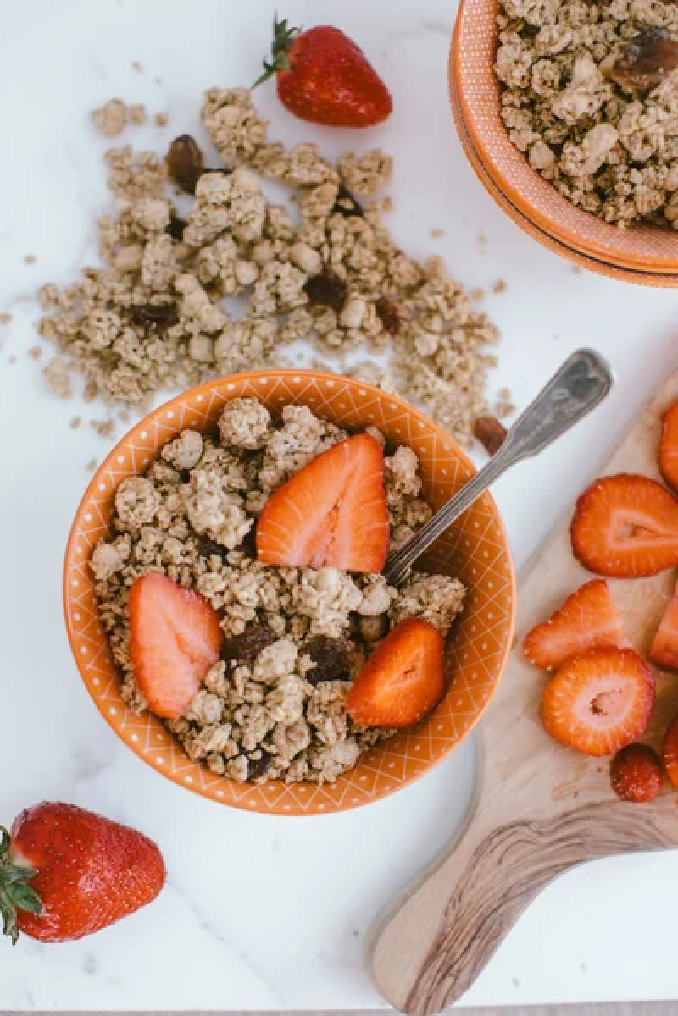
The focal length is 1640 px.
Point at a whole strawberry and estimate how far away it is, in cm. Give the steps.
Location: (326, 78)
Edge pixels: (273, 41), (385, 117)
Size in pixels = √((385 − 273)² + (117 − 41)²) = 135 px
Actual size ≈ 4.8 cm
Depth = focal length × actual size / size in pixels = 1640 × 4.8 / 135 = 58.3 cm
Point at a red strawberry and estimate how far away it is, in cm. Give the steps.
Location: (170, 642)
Edge pixels: (165, 576), (175, 718)
Size in pixels = √((175 − 165)² + (718 − 576)²) = 142 px
Actual size ≈ 4.3 cm
Depth = focal length × actual size / size in pixels = 1640 × 4.3 / 142 = 49.7 cm
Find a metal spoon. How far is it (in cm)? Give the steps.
Location: (517, 446)
Edge pixels: (387, 578), (604, 361)
Size in pixels = √((604 − 387)² + (578 − 361)²) = 307 px
Actual size ≈ 9.1 cm
Depth = focal length × actual size / size in pixels = 1640 × 9.1 / 307 = 48.6 cm
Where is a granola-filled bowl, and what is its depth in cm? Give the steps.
Location: (448, 557)
Edge pixels: (78, 510), (505, 656)
Size in pixels = √((505 − 78)² + (656 − 510)²) = 451 px
Actual size ≈ 14.2 cm
Depth = focal length × actual size / size in pixels = 1640 × 14.2 / 451 = 51.6 cm
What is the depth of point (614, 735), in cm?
57.0
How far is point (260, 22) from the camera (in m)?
0.599
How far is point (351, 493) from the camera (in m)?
0.507
